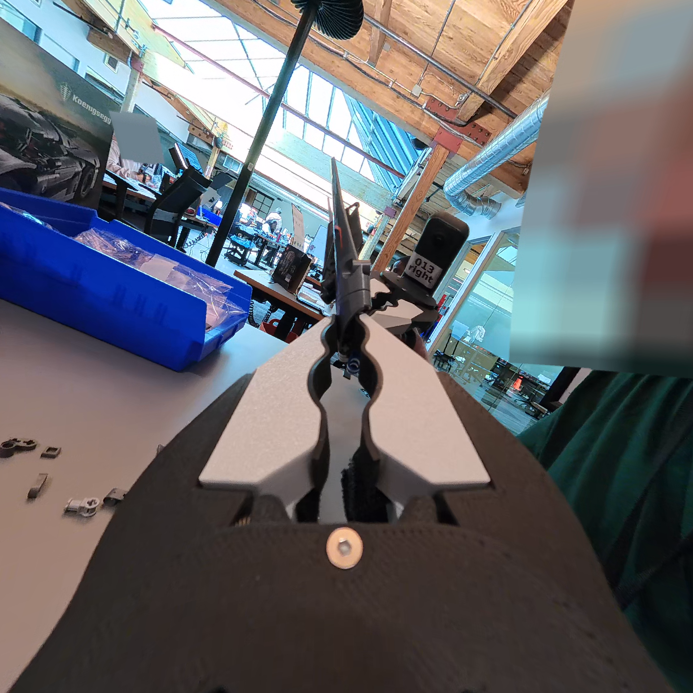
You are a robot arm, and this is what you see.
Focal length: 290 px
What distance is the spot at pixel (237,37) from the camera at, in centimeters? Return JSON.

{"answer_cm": 464.4}

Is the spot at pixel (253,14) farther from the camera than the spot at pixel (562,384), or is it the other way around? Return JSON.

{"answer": "spot at pixel (253,14)"}

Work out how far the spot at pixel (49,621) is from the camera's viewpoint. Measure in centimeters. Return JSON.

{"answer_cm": 13.7}

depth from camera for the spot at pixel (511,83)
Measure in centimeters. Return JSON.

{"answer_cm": 303.2}

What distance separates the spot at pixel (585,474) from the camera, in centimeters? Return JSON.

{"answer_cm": 27.1}

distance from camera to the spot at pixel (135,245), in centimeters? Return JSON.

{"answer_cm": 49.2}

